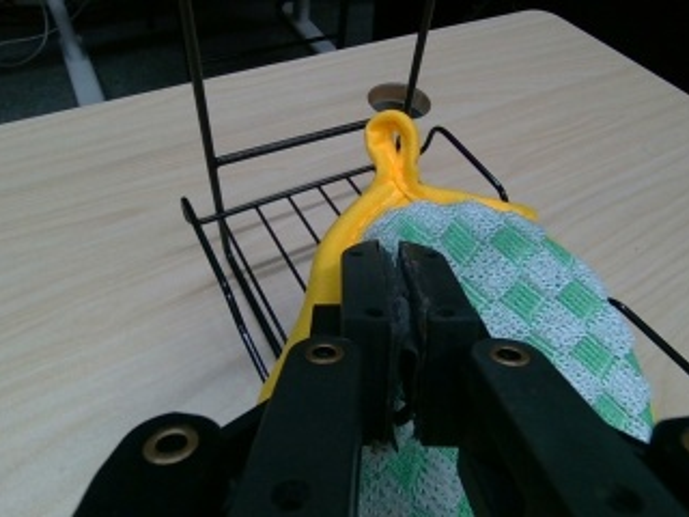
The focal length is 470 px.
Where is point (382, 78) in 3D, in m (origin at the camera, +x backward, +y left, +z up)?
(-0.381, -0.031, 0.147)

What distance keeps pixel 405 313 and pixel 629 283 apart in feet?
0.762

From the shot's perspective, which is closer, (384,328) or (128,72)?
(384,328)

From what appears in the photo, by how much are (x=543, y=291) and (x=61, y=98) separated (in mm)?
1514

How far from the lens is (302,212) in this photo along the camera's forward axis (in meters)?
0.283

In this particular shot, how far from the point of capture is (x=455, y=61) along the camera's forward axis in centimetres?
40.6

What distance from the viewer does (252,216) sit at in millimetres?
276

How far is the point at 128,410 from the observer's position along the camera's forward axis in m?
0.203

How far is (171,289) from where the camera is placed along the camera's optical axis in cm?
24.1

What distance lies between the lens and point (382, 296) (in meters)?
0.089

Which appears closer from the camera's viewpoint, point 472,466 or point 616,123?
point 472,466

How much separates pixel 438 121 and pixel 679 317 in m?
0.201

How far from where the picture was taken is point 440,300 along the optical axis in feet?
0.283

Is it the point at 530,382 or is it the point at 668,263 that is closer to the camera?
the point at 530,382

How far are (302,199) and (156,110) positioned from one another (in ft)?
0.432

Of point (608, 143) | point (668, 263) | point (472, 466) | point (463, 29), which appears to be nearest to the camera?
point (472, 466)

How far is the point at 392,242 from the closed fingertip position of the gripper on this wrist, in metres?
0.035

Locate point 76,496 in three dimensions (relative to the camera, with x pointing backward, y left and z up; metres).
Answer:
(-0.181, 0.104, -0.093)

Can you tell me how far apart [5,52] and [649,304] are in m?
1.787

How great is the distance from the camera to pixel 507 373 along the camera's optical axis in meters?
0.068

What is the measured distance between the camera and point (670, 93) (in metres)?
0.404

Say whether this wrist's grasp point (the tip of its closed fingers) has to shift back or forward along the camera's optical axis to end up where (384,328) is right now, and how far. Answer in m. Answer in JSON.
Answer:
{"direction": "back", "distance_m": 0.032}

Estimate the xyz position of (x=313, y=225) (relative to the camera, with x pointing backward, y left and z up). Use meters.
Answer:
(-0.277, 0.018, 0.020)

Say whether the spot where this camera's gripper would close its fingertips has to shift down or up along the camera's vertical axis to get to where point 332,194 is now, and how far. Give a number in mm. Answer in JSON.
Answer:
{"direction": "up", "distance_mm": 47}

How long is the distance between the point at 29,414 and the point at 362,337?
0.616ft

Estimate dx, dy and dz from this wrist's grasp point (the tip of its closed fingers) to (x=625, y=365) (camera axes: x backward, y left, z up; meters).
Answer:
(-0.013, -0.066, -0.022)

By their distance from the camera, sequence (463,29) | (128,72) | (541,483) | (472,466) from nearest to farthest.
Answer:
(541,483)
(472,466)
(463,29)
(128,72)
